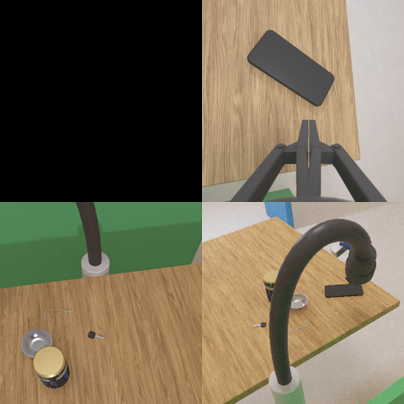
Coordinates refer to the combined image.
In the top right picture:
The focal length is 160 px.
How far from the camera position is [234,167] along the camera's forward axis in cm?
22.5

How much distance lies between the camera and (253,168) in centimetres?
23.2

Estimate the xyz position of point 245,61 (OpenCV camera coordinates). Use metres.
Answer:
(-0.091, -0.062, 0.249)

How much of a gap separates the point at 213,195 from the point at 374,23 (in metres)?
1.631

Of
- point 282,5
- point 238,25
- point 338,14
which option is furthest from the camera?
point 338,14

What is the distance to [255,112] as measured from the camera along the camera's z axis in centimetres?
24.4

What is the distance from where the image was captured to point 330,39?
30.6cm

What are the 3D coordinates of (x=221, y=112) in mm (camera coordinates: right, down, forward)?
(-116, 16, 230)

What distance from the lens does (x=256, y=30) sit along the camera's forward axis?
262mm

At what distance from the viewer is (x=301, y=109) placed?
26.8cm

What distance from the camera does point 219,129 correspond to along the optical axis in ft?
0.741

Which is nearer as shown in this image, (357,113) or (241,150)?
(241,150)

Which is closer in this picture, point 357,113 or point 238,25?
point 238,25

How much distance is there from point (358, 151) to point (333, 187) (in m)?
0.839

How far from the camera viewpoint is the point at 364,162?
108.5cm

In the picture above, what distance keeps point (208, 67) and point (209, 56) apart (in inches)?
0.71

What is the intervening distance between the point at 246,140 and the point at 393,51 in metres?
1.483
